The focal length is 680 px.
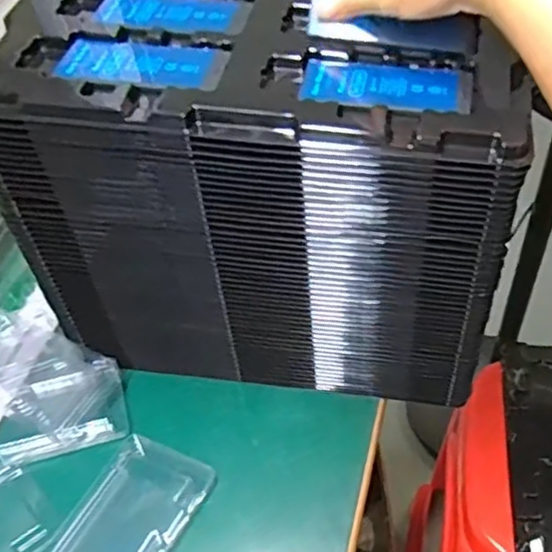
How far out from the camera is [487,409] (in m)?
0.846

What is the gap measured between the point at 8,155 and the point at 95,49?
0.277ft

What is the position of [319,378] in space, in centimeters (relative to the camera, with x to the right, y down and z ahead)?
(3.6, 8.5, 55.7)

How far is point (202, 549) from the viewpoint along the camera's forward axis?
0.472 metres

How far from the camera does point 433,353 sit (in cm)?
50.4

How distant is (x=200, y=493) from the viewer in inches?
19.76

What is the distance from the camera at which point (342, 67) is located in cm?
43.2

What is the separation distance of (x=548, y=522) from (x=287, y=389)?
0.373 m

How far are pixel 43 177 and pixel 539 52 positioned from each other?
30.3 centimetres

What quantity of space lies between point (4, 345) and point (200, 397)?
17.7 centimetres

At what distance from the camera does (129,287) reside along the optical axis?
530mm

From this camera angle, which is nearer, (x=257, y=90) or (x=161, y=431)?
(x=257, y=90)

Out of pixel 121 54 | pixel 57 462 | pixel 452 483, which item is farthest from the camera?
pixel 452 483

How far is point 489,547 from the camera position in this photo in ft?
2.358

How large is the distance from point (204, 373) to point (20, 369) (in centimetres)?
15.5

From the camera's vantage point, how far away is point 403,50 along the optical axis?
44.4 cm

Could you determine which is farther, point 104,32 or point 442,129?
point 104,32

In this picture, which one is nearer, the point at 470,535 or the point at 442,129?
the point at 442,129

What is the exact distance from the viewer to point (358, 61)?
441 millimetres

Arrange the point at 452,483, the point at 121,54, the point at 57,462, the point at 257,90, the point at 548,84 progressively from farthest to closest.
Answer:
1. the point at 452,483
2. the point at 57,462
3. the point at 121,54
4. the point at 257,90
5. the point at 548,84

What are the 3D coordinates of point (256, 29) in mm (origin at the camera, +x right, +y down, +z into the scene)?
(-10, -151, 455)

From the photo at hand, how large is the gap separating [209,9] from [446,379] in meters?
0.311

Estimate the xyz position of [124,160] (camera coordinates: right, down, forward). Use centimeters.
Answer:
(-8.9, -6.7, 43.8)
